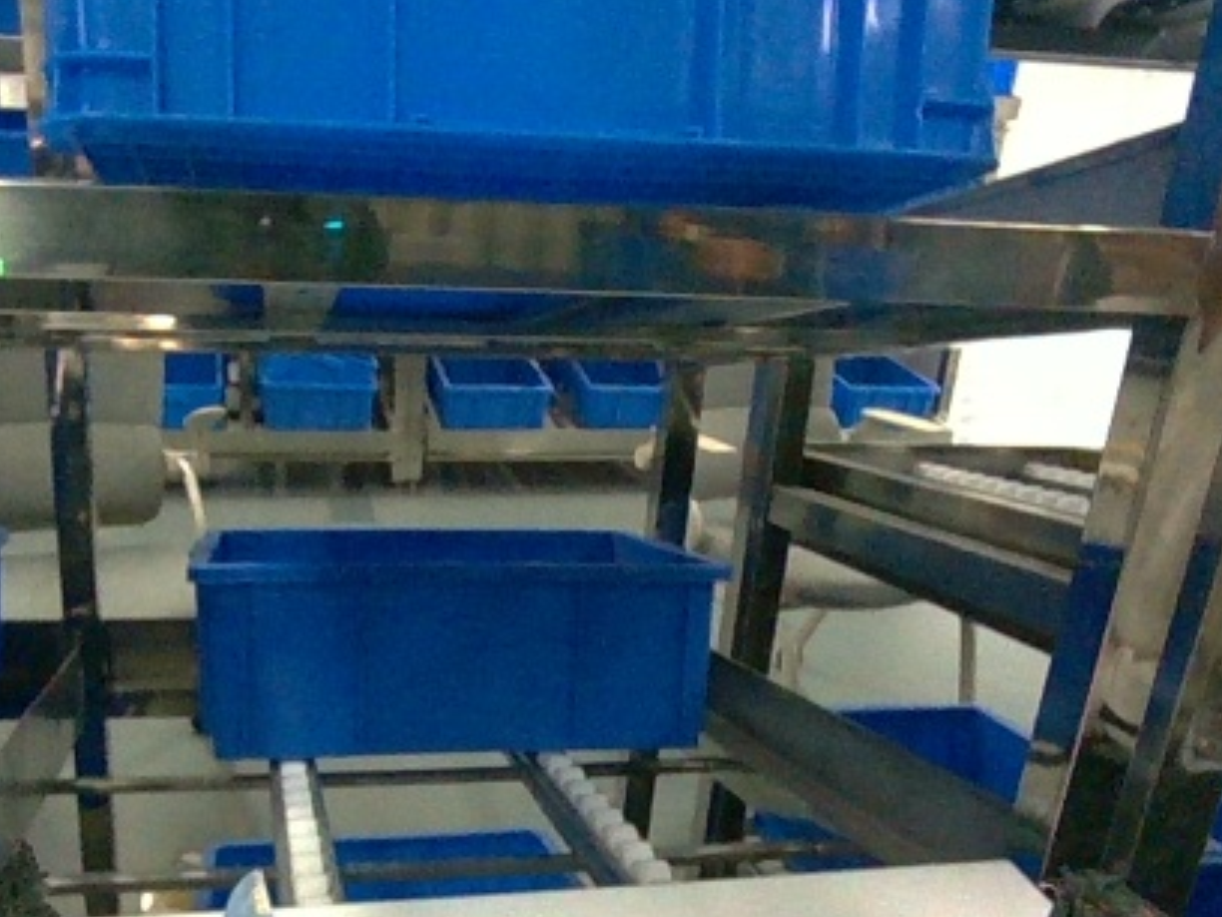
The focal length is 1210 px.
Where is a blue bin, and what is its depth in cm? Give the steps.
Position in the image: (348, 639)
Edges: (199, 644), (708, 644)
Size in the image = 708 - 199 = 509 px
True size ≈ 42.1 cm
Depth = focal length * true size / size in the image = 1210 * 42.1 / 509 = 100.1 cm
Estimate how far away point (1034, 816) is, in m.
0.747
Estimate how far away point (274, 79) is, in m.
0.488
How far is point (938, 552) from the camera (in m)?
1.008
